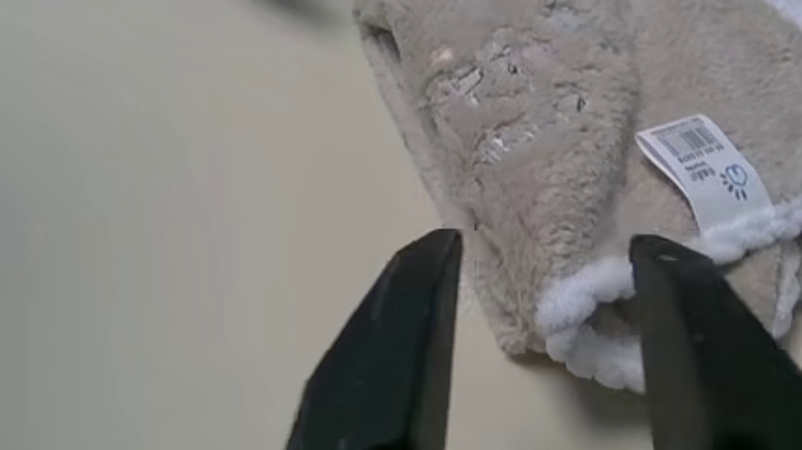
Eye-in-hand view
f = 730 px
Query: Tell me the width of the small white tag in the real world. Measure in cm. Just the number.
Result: 3.2
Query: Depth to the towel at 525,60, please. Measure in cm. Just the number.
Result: 21.9
